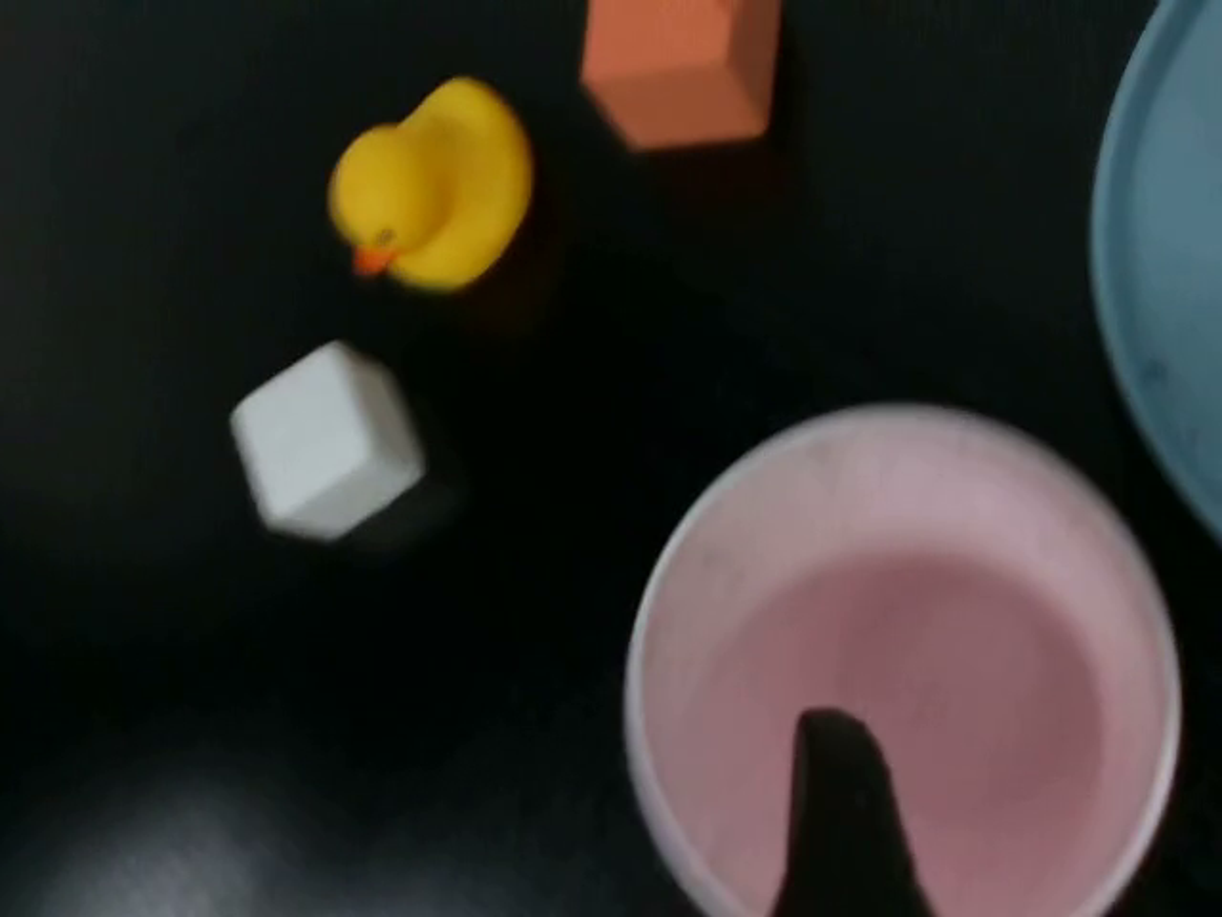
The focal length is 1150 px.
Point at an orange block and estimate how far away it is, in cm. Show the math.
Position in the image: (680, 71)
Opposite edges: (583, 74), (774, 74)
Size in pixels = 774 - 583 = 191 px
Physical size: about 5.4 cm
Depth = focal length * physical size / size in pixels = 1150 * 5.4 / 191 = 32.5 cm
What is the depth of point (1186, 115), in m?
0.27
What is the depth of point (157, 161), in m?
0.42
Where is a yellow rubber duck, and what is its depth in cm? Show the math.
Position in the image: (430, 190)
Opposite edges: (353, 247), (527, 140)
Size in pixels = sqrt((527 - 353)^2 + (247 - 140)^2) = 204 px
Physical size: about 6.4 cm
Depth = focal length * physical size / size in pixels = 1150 * 6.4 / 204 = 36.1 cm
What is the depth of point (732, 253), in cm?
31.8
